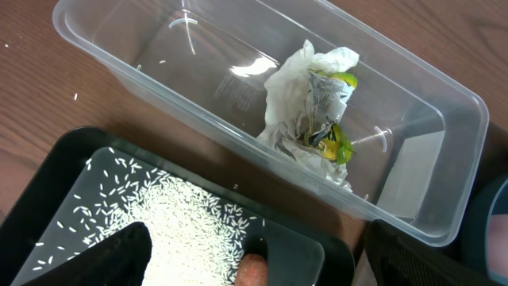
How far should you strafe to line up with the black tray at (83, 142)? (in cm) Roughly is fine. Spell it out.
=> Fifteen centimetres left
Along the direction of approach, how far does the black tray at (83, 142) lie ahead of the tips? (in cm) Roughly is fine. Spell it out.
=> Thirteen centimetres
